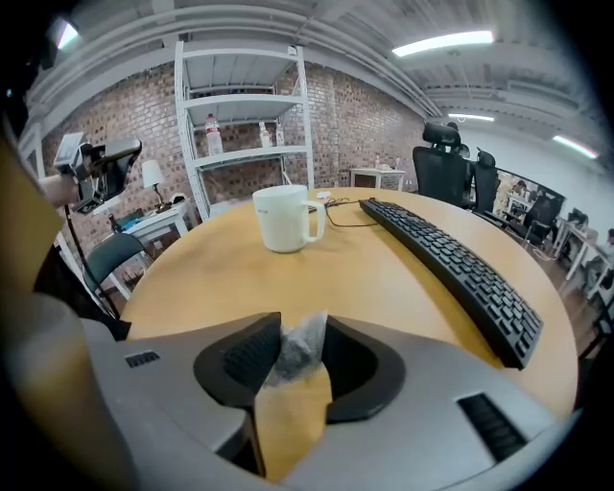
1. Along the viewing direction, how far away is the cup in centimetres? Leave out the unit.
21.0
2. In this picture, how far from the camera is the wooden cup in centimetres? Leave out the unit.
Can't see any wooden cup.
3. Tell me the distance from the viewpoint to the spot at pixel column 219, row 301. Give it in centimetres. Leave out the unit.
15.7
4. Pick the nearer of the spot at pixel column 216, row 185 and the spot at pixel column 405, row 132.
spot at pixel column 216, row 185
